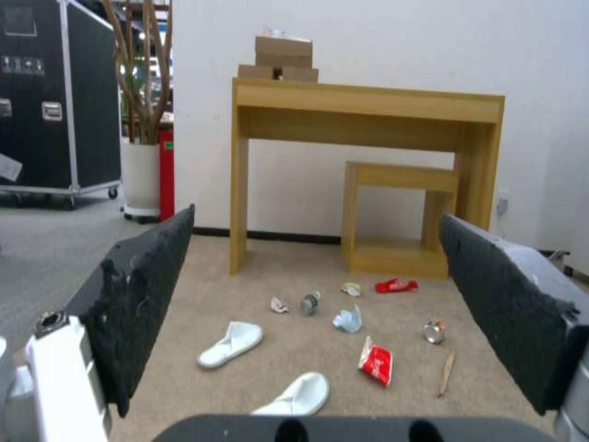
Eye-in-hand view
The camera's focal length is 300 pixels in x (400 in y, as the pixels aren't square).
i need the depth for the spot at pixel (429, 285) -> Around 1.63 m.
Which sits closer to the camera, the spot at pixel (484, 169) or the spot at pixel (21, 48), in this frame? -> The spot at pixel (484, 169).
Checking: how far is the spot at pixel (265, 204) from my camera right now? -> Around 2.19 m.
